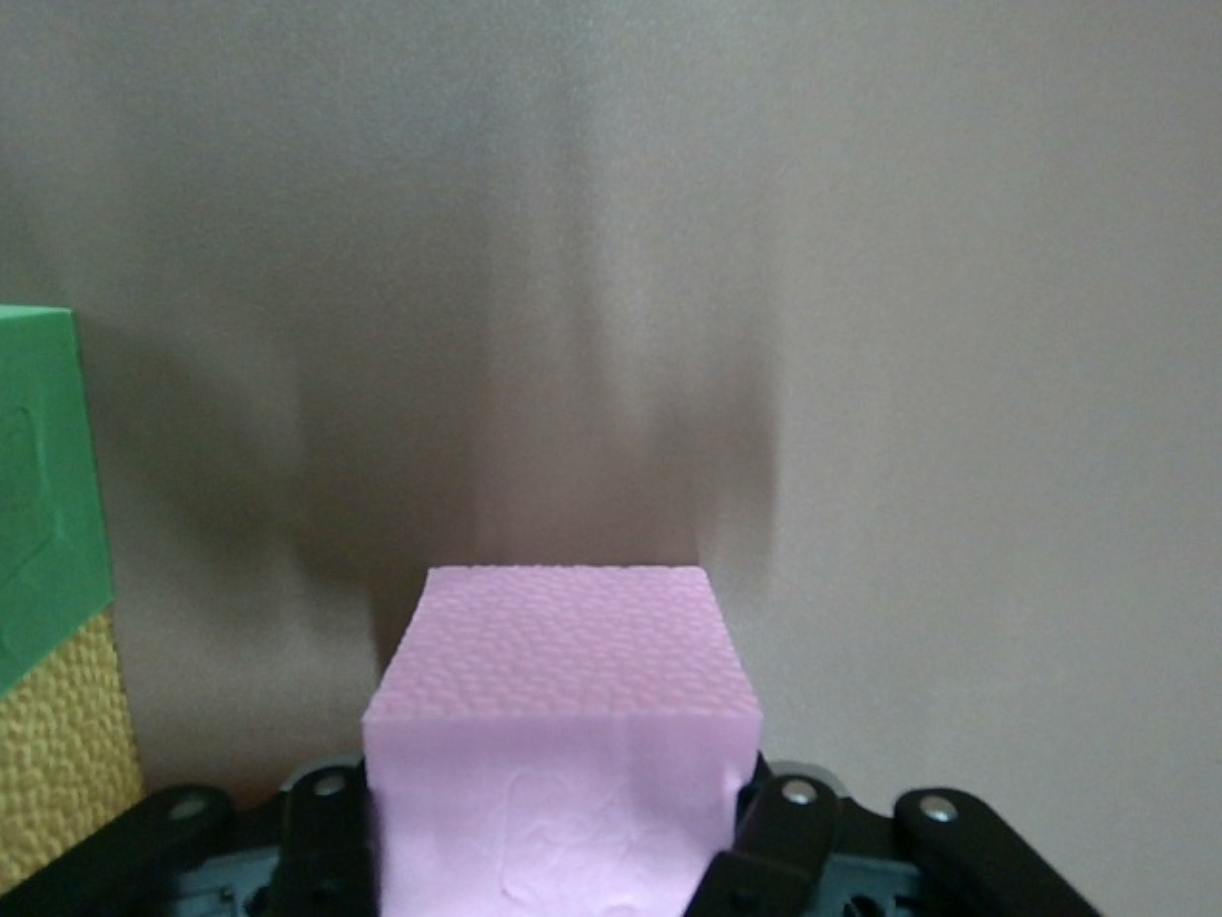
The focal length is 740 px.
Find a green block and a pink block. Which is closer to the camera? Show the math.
Green block: pixel (58, 583), depth ≈ 13.2 cm
Pink block: pixel (562, 717), depth ≈ 10.5 cm
Comparison: 10.5 < 13.2
Closer to the camera: pink block
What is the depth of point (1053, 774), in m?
0.20
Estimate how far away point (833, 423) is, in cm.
16.2
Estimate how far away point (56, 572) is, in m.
0.13
